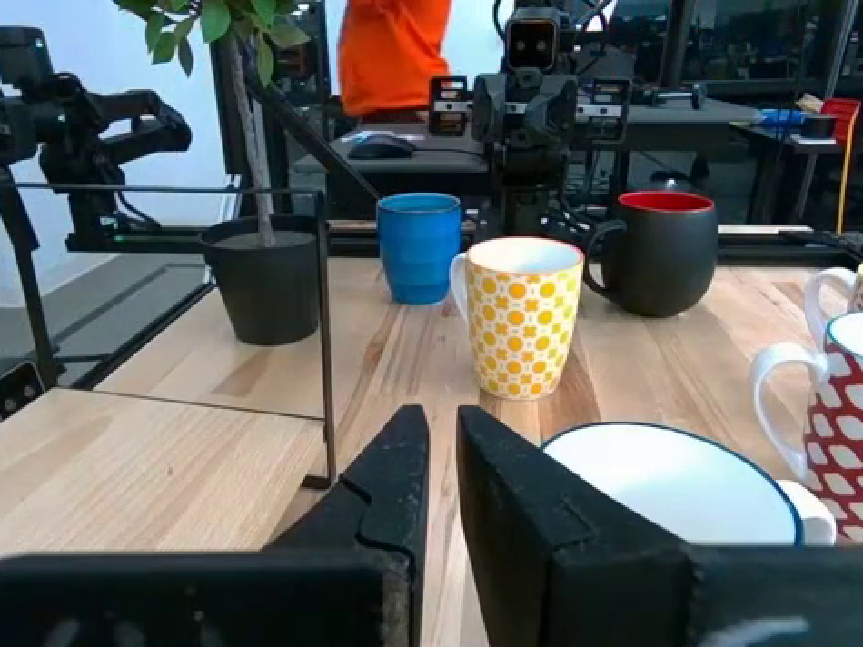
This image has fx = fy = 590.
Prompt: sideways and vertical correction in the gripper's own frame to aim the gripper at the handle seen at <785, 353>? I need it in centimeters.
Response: In the gripper frame, pointing the fingers straight at the handle seen at <785, 353> calls for a shift of 19.7 centimeters right and 6.6 centimeters down.

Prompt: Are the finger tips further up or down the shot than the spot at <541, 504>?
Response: The finger tips are further up in the shot.

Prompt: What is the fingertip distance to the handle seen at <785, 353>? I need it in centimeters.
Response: roughly 28.2 centimeters

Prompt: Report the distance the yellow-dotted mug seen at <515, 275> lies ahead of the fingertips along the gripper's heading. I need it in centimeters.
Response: Still 29.0 centimeters.

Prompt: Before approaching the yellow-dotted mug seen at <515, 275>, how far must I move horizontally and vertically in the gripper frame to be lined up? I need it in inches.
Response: Move the gripper 2.8 inches right and 2.0 inches down.

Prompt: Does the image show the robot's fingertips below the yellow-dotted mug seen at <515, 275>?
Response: Yes.

